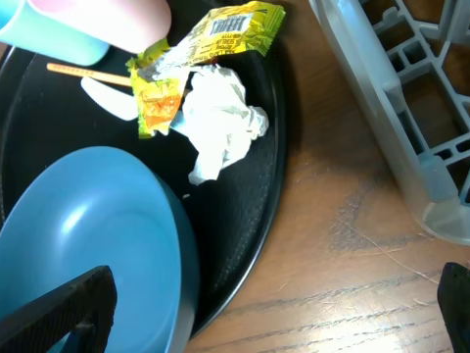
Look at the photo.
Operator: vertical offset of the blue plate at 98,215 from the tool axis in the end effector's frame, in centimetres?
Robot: The gripper should go 7.6cm down.
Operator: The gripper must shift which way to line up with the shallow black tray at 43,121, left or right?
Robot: I'm going with left.
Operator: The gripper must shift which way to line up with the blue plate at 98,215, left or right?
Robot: I'm going with left.
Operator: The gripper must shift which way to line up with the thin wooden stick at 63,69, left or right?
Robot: I'm going with left.
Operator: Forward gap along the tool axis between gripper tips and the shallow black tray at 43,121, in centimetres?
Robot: Close to 24.8cm.
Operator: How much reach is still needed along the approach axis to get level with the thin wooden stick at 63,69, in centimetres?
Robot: Approximately 26.2cm.
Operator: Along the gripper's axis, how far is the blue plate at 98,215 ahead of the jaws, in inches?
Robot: Still 6.5in.
